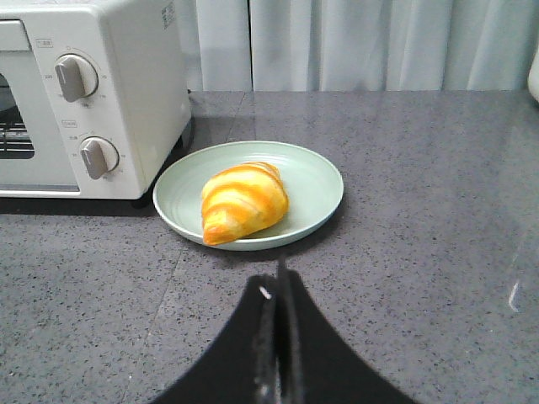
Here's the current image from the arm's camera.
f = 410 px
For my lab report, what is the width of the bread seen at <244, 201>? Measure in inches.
3.1
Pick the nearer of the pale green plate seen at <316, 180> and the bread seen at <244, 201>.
bread
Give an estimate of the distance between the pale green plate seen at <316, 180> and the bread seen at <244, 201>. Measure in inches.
5.1
